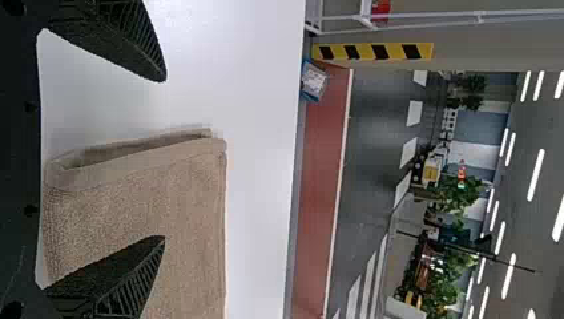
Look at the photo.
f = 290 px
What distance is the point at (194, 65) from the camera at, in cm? 28.6
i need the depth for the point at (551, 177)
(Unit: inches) 222.1
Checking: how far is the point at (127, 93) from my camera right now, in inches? 9.3
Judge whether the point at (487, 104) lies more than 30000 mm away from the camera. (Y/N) N.
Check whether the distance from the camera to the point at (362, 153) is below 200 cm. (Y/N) N.
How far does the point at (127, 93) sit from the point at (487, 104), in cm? 1549.2
